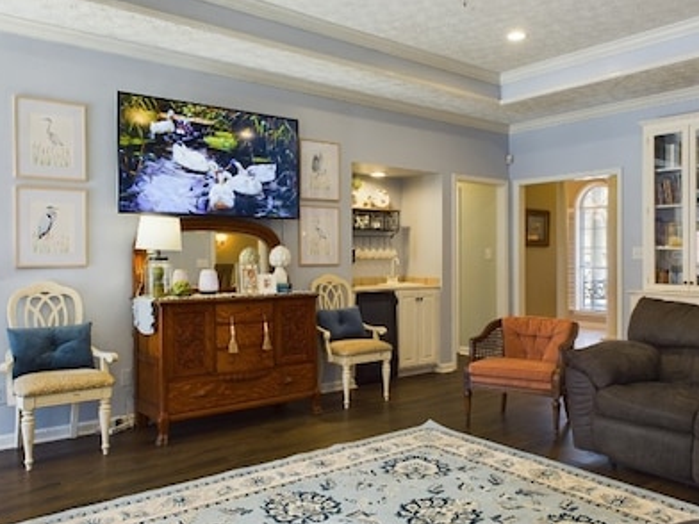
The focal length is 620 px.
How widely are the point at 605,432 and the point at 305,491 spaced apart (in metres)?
1.79

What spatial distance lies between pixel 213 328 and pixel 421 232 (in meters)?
3.11

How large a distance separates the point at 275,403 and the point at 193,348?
0.85 m

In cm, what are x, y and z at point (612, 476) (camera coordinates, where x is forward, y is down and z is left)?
(345, 123, -151)

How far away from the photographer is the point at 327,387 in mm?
5706

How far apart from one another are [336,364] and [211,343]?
1.42 metres

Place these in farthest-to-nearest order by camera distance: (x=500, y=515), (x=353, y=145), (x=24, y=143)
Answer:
(x=353, y=145) → (x=24, y=143) → (x=500, y=515)

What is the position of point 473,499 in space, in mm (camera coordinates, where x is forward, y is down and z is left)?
(3116, 1208, -634)

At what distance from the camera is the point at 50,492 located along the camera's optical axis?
3418mm

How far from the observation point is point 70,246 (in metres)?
4.45

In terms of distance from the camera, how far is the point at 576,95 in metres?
5.63

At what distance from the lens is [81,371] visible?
13.4 ft

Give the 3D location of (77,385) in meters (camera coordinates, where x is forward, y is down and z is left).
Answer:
(3.94, 0.76, 1.67)

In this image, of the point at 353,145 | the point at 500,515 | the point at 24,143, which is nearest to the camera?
the point at 500,515

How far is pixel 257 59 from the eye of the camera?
4756 millimetres

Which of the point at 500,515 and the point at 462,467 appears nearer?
the point at 500,515

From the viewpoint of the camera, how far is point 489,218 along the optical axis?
300 inches

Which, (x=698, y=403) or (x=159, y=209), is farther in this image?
(x=159, y=209)

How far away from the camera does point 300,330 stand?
4972mm

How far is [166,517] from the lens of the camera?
3.02 m

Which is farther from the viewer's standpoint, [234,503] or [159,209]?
[159,209]

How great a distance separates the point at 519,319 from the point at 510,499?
207 centimetres

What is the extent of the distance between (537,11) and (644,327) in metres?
2.36
